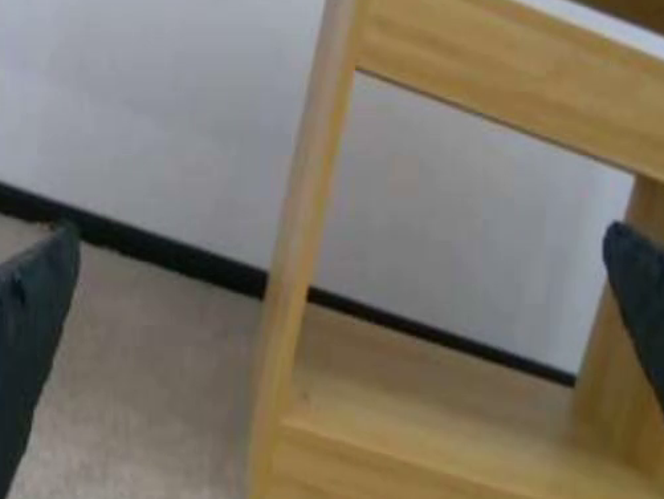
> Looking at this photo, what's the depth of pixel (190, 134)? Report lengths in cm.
133.4 centimetres
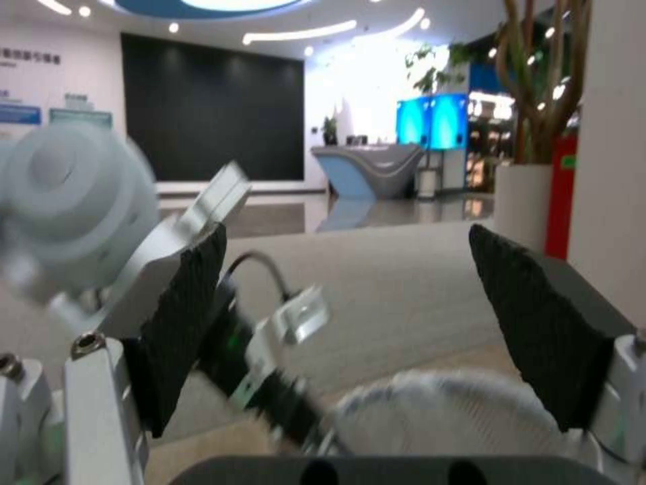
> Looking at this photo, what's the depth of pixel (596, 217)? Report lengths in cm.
124.7 centimetres
